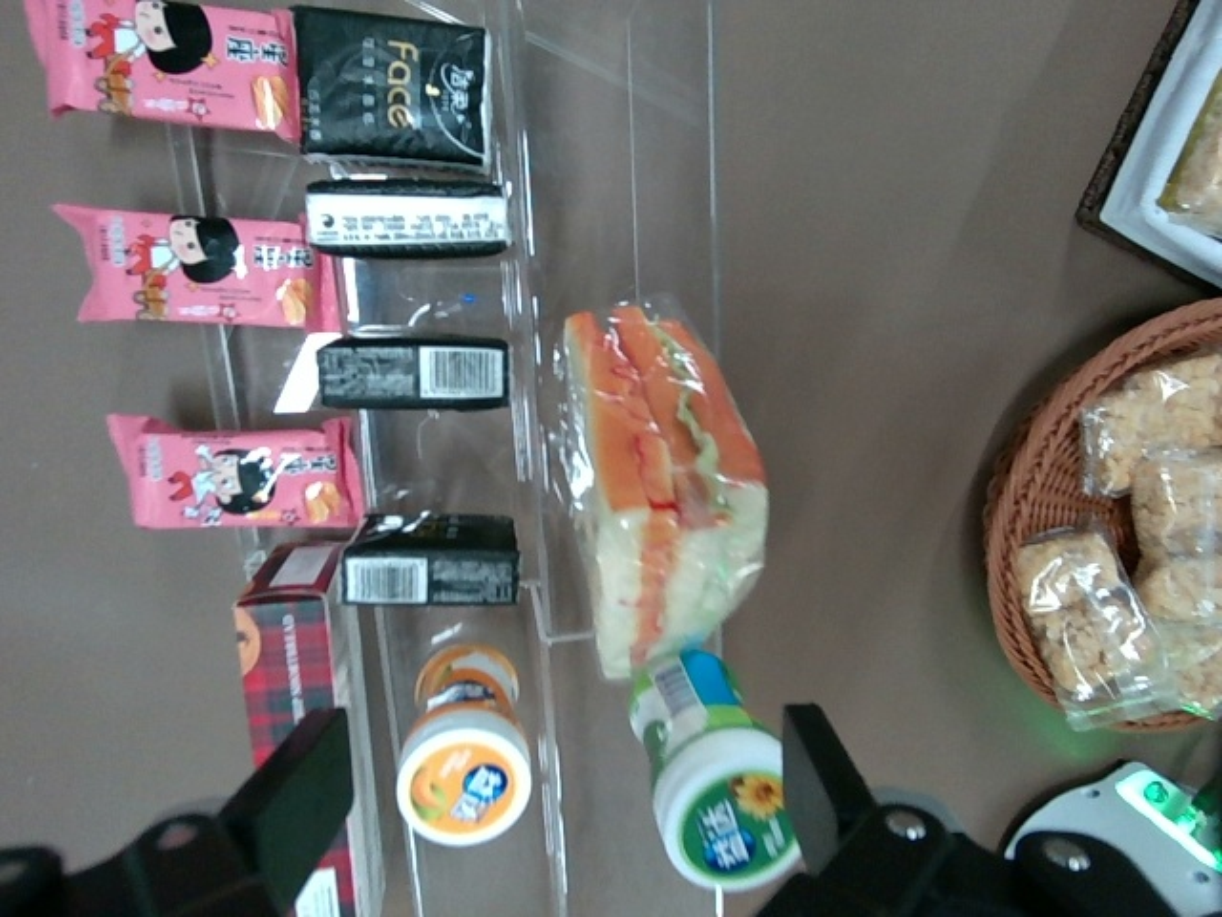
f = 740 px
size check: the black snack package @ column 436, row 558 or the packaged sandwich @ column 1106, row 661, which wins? The packaged sandwich
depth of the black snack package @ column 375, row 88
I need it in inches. Approx. 11.1 inches
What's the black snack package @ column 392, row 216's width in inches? Approx. 1.1 inches
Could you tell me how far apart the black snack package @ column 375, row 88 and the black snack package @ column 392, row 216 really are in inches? Approx. 2.1 inches
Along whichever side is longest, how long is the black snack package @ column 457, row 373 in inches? Approx. 2.8 inches
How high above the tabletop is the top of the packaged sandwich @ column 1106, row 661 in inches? Approx. 3.7 inches
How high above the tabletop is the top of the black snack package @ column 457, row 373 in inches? Approx. 5.7 inches
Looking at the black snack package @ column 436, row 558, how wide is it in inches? Approx. 1.6 inches
